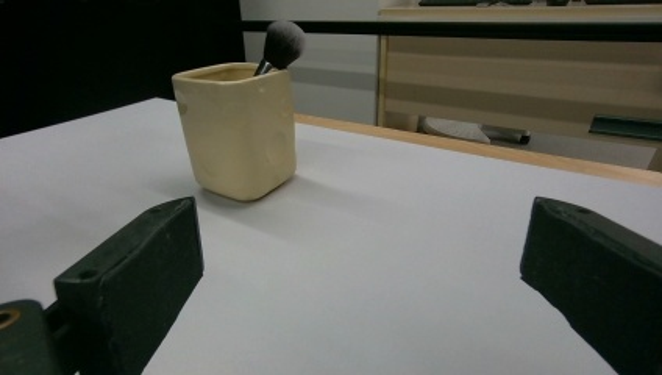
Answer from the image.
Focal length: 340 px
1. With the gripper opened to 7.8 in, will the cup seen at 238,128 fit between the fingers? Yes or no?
yes
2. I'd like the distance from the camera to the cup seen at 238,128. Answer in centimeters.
Its depth is about 27.0 cm.
